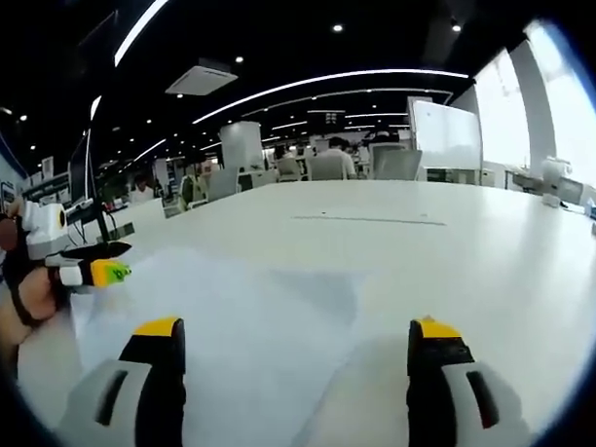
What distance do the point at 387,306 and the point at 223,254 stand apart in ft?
0.726

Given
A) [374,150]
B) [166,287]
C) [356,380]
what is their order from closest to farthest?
[356,380] → [166,287] → [374,150]

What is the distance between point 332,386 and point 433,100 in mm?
6789

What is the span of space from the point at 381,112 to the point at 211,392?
658.2 cm

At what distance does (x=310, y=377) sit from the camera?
9.3 cm

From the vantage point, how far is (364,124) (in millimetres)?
5193

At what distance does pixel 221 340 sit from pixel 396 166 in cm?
116.9

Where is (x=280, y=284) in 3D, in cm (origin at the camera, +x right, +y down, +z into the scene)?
(-1.7, 5.9, 19.2)

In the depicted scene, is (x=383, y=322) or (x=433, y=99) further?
(x=433, y=99)

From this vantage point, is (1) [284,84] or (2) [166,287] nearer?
(2) [166,287]

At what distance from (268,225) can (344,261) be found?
0.196m

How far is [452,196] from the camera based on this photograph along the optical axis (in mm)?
478

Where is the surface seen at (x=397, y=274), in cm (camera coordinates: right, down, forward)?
(10.0, 5.0, 18.3)

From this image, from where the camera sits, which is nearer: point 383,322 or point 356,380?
point 356,380

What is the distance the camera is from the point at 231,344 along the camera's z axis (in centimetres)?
12.1

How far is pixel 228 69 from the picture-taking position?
2476 millimetres

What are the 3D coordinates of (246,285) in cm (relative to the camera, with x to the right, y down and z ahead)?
(-5.2, 6.3, 19.5)

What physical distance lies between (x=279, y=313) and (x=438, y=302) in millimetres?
134

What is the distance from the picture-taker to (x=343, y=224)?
34.1cm

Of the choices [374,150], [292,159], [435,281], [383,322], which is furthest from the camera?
[292,159]

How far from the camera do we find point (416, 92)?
3.934 metres

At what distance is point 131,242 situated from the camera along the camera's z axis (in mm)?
385

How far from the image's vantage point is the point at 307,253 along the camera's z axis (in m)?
0.254
